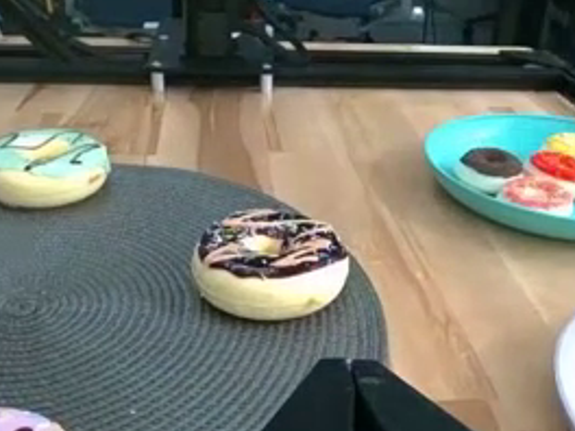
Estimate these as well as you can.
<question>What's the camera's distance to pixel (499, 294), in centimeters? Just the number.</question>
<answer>40.3</answer>
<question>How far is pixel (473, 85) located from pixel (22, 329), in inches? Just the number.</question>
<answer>22.5</answer>
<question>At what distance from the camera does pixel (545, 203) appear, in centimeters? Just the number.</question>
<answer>47.6</answer>
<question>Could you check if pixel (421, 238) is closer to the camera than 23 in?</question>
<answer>yes</answer>
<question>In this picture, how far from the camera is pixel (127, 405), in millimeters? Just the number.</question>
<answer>309</answer>
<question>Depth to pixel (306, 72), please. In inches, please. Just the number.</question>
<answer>30.1</answer>
